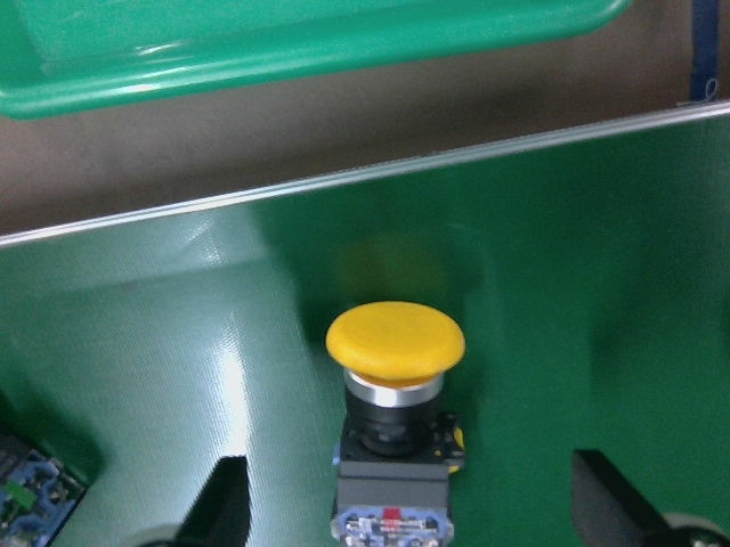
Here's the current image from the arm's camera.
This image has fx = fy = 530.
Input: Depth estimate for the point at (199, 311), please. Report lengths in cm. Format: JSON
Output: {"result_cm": 17.0}
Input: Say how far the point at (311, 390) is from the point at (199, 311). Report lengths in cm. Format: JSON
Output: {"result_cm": 4.5}
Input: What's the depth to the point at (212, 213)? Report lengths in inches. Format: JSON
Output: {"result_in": 6.3}
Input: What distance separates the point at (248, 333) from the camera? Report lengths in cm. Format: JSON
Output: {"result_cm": 17.2}
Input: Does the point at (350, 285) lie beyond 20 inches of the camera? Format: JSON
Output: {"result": false}
